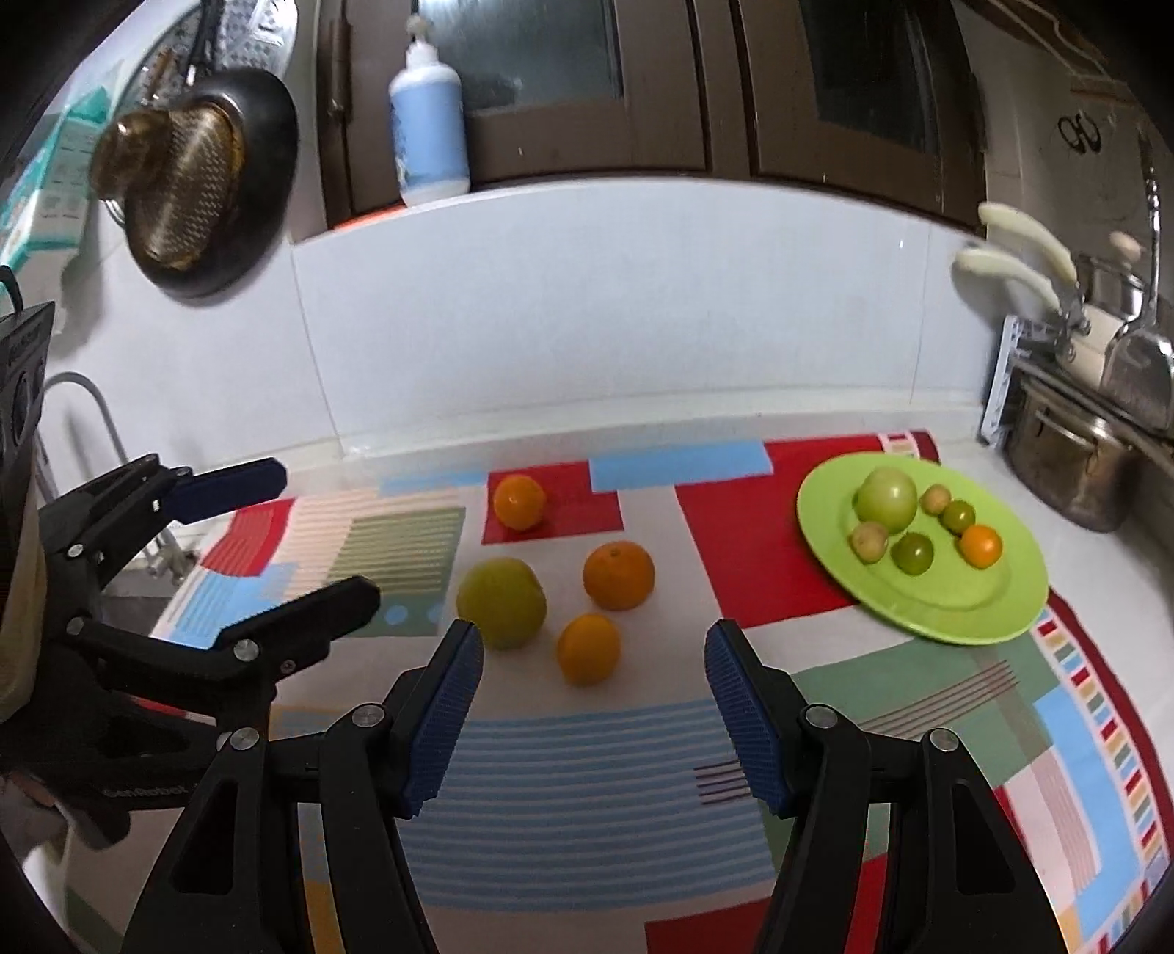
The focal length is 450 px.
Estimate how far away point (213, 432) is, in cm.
35.3
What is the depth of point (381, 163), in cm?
29.4
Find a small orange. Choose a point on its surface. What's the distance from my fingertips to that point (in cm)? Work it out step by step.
Where the fingertips would meet: pixel (597, 630), depth ≈ 12.9 cm
Small orange: pixel (617, 571), depth ≈ 25.1 cm
Ahead = object depth − fingertip depth = 25.1 − 12.9 = 12.2 cm
Right of the fingertips ≈ 1.2 cm
Down from the fingertips ≈ 0.0 cm
Total distance = √(ahead² + right² + down²) = √(12.2² + 1.2² + 0.0²) = 12.3 cm
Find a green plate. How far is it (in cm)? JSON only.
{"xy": [963, 604], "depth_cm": 22.0}
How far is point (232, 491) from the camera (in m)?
0.140
